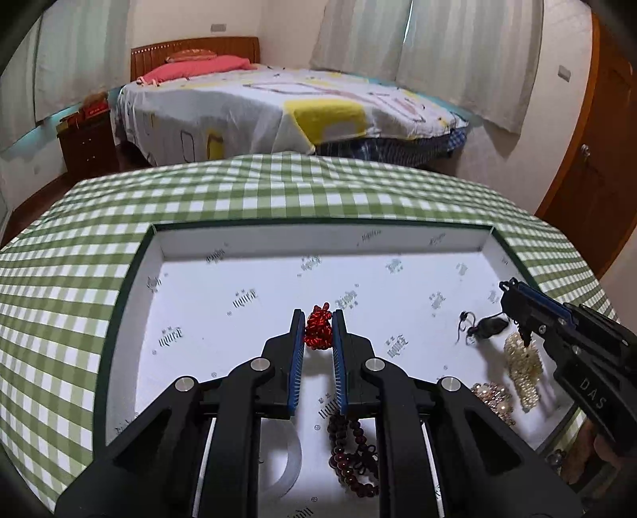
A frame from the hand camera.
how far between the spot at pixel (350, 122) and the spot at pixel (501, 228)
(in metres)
Approximately 0.35m.
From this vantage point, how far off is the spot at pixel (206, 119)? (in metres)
Approximately 0.48m.
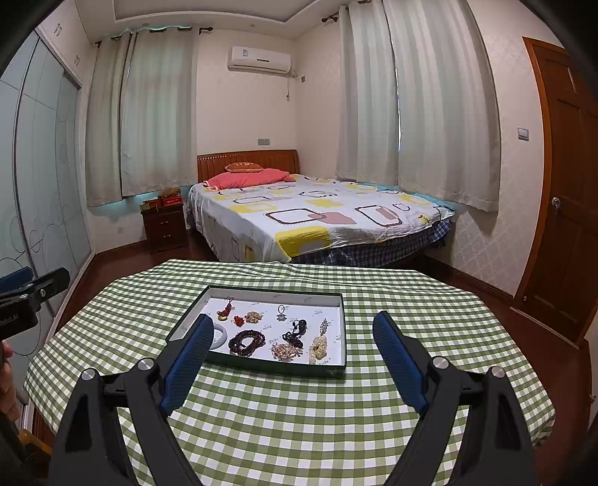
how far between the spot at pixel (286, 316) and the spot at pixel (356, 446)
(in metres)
Approximately 0.32m.
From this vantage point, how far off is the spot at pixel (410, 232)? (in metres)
Approximately 1.15m.
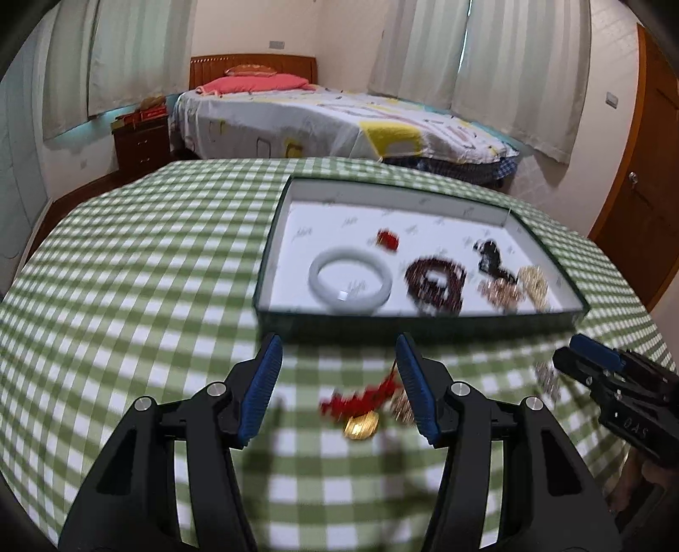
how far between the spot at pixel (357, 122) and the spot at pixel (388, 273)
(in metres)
Approximately 0.44m.
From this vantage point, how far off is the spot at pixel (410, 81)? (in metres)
Approximately 1.54m.
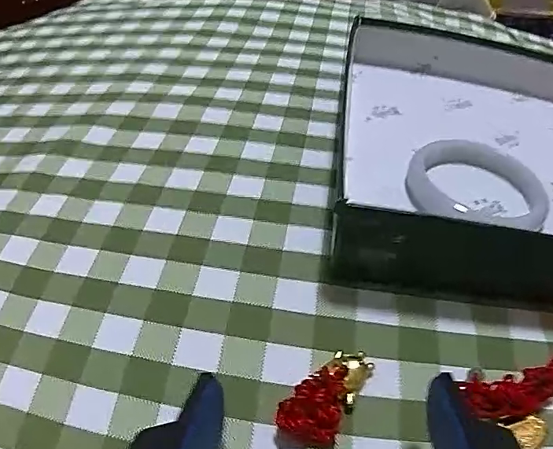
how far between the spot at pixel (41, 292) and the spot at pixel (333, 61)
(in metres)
Approximately 0.25m.
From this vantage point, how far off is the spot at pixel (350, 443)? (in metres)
Approximately 0.13m.
